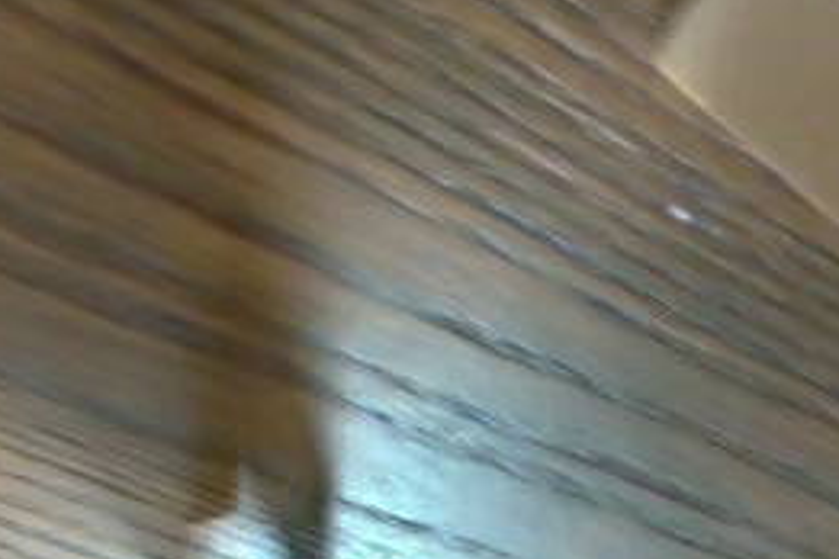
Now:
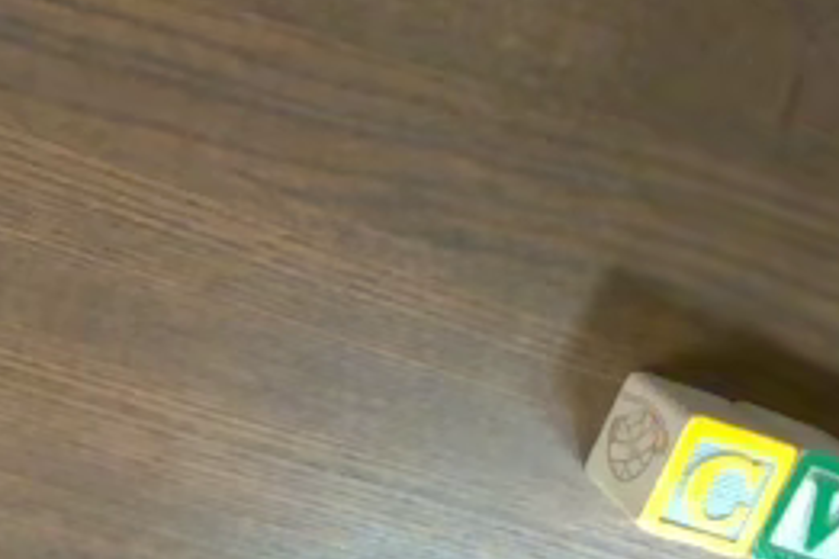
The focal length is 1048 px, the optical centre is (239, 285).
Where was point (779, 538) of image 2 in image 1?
out of view
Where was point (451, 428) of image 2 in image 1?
out of view
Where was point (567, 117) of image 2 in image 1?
out of view
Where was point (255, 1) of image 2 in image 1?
out of view
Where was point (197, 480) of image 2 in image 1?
out of view
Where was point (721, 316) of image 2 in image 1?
out of view
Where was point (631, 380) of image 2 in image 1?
out of view
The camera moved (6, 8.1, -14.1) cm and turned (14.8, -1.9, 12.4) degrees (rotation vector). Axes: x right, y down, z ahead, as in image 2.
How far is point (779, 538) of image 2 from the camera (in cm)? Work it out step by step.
Same point in image 1: out of view, so can't triangulate
Estimated depth ≈ 24.5 cm
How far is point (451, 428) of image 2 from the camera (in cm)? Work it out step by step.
Same point in image 1: out of view, so can't triangulate
Estimated depth ≈ 26.1 cm
